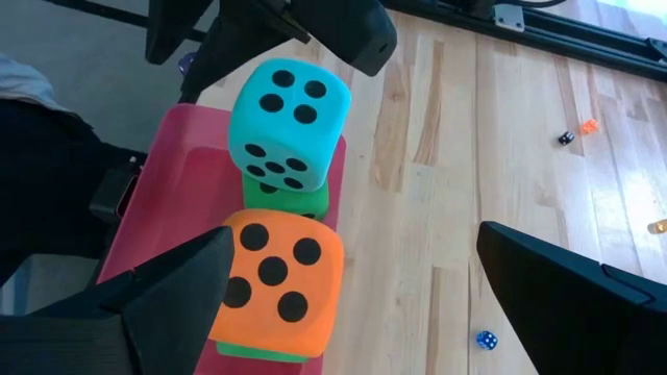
Query: If rows were numbered upward starting from the bottom edge, which of the green die at (x=263, y=197) or the orange die at (x=276, y=313) would be in a higher-numbered row?
Result: the green die
Query: Which way do you tap the small blue die at (x=487, y=340), right or left in this view, to close the gap between it and the green die at (x=263, y=197)?
Result: left
Query: If the orange die at (x=276, y=313) is dragged toward the small blue die at (x=487, y=340), which side of the orange die at (x=276, y=313) leads, left or right?
Result: right
Query: Suppose we store range-from-camera for the small blue die at (x=487, y=340) and the orange die at (x=276, y=313). Which gets the minimum of the two ranges, the small blue die at (x=487, y=340) or the orange die at (x=276, y=313)?
Result: the orange die
